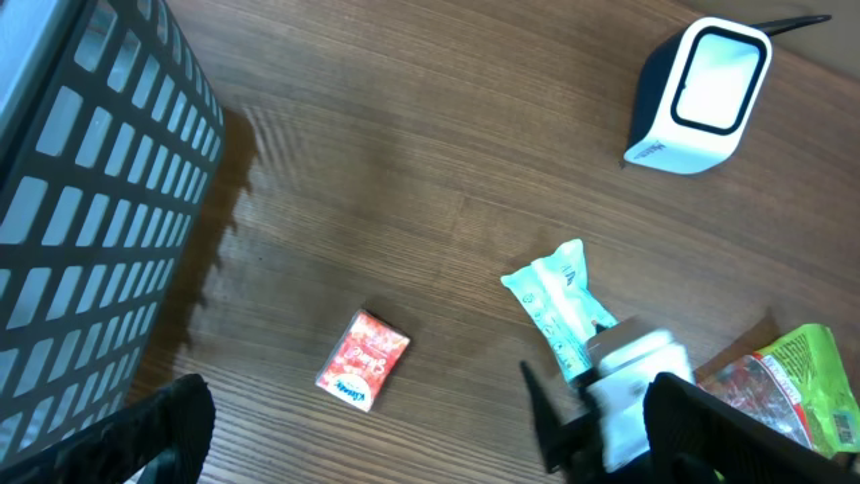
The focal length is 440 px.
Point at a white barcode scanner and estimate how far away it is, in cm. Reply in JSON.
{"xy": [706, 67], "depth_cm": 38.2}
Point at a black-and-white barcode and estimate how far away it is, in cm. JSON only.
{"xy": [840, 418], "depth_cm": 44.8}
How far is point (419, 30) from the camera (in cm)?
42.7
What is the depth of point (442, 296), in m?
0.42
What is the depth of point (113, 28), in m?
0.18
